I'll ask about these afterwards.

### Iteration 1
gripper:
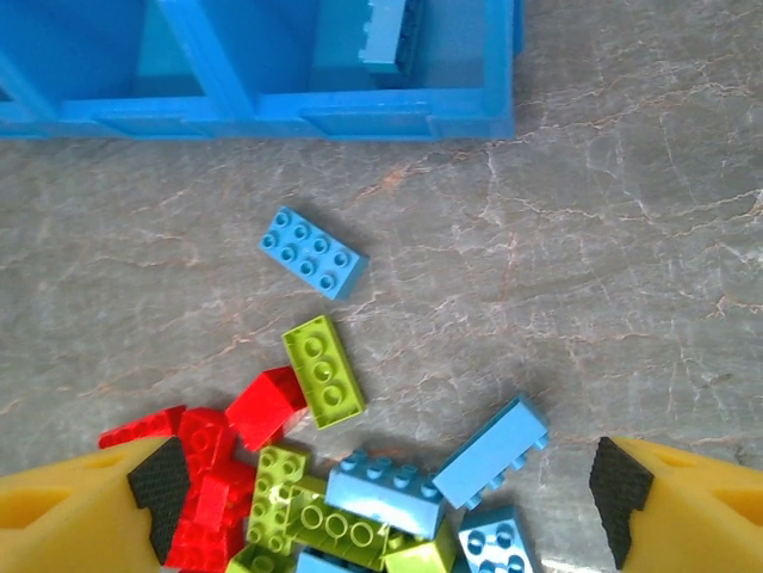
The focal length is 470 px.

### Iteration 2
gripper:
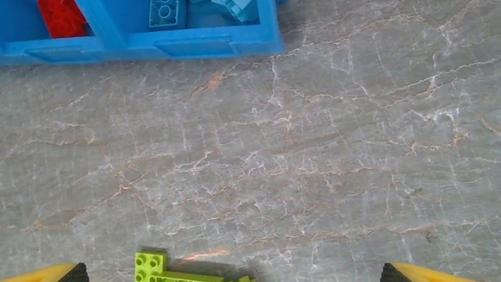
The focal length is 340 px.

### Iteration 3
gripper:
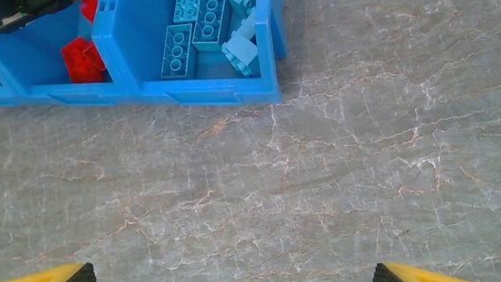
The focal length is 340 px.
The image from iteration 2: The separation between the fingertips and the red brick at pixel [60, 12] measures 39.1 centimeters.
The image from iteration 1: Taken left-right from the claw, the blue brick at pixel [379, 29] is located 0.4 centimeters left.
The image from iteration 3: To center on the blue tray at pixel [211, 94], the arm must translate left.
